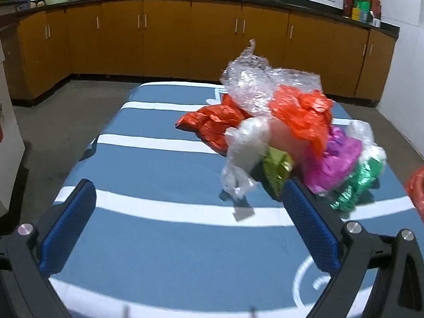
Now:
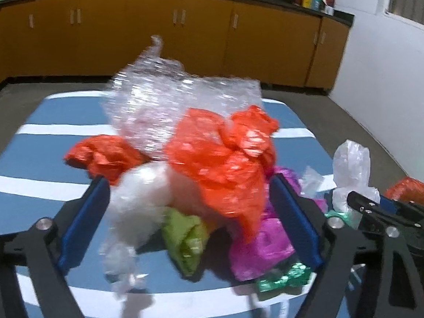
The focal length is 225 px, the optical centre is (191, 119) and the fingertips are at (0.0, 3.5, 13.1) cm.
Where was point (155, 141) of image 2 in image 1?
[257, 107]
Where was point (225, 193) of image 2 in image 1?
[306, 131]
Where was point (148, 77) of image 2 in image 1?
[247, 67]
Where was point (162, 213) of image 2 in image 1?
[265, 147]
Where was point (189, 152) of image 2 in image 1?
[284, 107]
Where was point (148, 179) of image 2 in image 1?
[257, 124]
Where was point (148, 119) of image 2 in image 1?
[251, 93]
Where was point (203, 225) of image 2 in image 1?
[290, 156]
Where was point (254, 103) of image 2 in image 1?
[317, 89]
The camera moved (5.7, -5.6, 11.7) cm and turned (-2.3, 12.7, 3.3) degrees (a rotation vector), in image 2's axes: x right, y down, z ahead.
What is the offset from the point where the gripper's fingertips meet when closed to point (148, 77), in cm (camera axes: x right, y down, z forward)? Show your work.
Match in image 1: (247, 67)
Lens distortion: too large to triangulate
Depth ≈ 24.4 cm
Right of the camera ≈ -4.8 cm
Down from the camera ≈ -4.7 cm
Offset = (right, down, depth) - fingertips = (-4.8, -4.7, 24.4) - (0.0, 3.5, 13.1) = (-4.8, -8.2, 11.3) cm
Between the fingers? no
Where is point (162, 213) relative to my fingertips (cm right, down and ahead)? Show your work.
Match in image 1: (265, 147)
Lens distortion: small
Without the rotation = (265, 147) rotated by (2.3, -12.7, -3.3) degrees = (214, 134)
Shift in y = 134 - 213 = -79 px
Pixels from centre = 134 - 119 = 15 px
Depth = (focal length * move down - pixels from centre * move ahead) / shift = (225 * (-5.6) - 15 * 11.7) / (-79) = (-1260 - 175.5) / (-79) = -1435.5 / (-79) = 18.2 cm
Right of the camera ≈ -2.5 cm
Down from the camera ≈ 8.1 cm
Offset = (right, down, depth) - fingertips = (-2.5, 8.1, 18.2) - (0.0, 3.5, 13.1) = (-2.5, 4.6, 5.1) cm
Between the fingers? no
